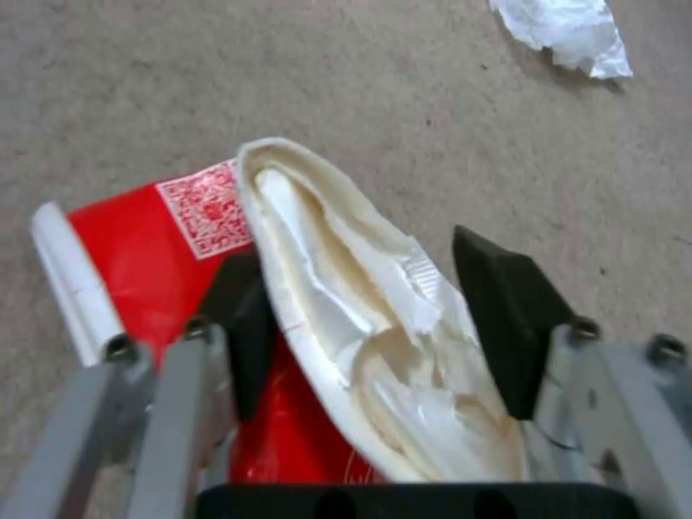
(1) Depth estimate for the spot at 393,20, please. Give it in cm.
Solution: 22.0
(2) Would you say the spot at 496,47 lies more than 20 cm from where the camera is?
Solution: Yes
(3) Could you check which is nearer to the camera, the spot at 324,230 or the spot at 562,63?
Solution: spot at 324,230
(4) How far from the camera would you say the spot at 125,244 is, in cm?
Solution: 10.8
